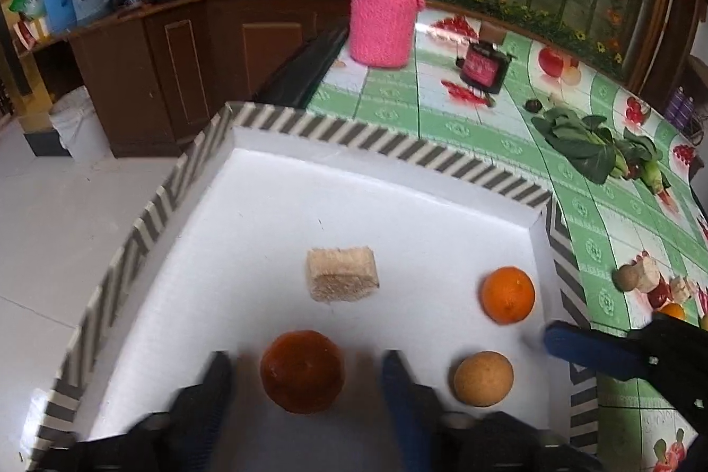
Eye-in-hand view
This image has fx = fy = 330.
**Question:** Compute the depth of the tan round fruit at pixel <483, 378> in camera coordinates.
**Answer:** 4.7 inches from the camera.

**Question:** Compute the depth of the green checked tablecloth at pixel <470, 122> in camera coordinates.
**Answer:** 10.6 inches from the camera.

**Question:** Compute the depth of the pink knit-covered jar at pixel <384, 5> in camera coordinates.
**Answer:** 10.0 inches from the camera.

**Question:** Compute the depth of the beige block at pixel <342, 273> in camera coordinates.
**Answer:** 5.5 inches from the camera.

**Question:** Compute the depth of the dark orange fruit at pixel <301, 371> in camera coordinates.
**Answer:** 4.4 inches from the camera.

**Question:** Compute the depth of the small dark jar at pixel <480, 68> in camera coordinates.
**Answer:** 11.6 inches from the camera.

